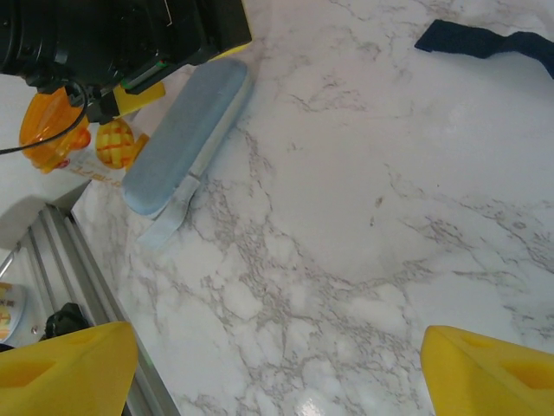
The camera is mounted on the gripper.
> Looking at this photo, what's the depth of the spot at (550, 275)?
Approximately 17 centimeters.
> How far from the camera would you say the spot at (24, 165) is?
I'd say 47 centimeters.
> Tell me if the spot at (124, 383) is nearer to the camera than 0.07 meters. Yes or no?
No.
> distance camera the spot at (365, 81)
27 centimeters, roughly.
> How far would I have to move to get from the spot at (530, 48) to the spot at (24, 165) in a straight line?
Roughly 57 centimeters in a straight line.
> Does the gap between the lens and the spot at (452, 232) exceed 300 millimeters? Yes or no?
No.
